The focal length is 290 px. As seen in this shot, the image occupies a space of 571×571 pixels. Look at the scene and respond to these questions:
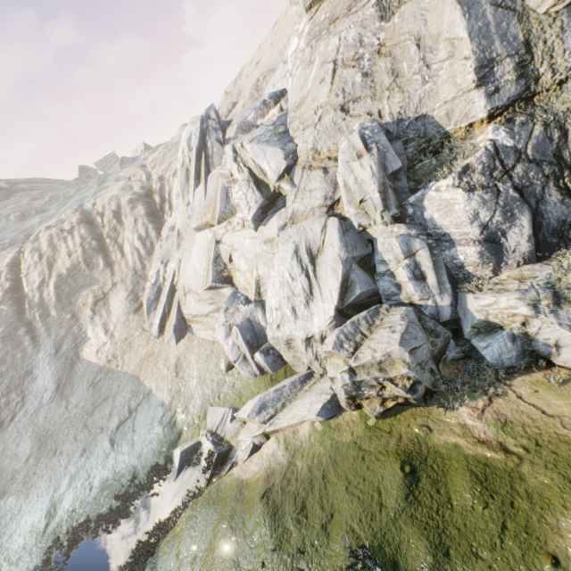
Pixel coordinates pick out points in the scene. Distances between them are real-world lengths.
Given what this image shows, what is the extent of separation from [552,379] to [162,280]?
23.3 m

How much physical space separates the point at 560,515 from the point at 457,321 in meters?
5.51

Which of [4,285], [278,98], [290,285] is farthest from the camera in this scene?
[4,285]

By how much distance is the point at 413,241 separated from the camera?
1014cm

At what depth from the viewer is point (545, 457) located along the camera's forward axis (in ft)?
20.2

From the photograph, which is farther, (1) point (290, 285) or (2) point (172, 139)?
(2) point (172, 139)

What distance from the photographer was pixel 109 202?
35.6 m

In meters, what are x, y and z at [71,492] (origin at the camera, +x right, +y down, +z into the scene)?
(-11.07, 10.75, 14.80)

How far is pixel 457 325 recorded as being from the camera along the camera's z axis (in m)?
9.88

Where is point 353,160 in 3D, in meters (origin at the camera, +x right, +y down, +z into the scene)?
(2.64, -4.85, 11.05)

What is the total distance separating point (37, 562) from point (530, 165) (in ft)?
81.8

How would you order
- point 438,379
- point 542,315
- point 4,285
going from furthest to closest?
point 4,285 → point 438,379 → point 542,315

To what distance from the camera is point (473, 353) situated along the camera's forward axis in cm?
916

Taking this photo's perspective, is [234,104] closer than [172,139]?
Yes

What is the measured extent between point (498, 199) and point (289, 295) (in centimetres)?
810

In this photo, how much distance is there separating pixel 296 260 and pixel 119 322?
60.2 feet

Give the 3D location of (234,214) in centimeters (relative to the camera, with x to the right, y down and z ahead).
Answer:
(-323, -446, 1797)

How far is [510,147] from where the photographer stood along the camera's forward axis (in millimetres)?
9117

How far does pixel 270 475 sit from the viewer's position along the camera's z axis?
9.52m

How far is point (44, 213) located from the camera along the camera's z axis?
4931 cm

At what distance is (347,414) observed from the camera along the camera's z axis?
9.91m

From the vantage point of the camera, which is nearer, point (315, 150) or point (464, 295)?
point (464, 295)

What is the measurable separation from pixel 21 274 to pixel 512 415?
139ft
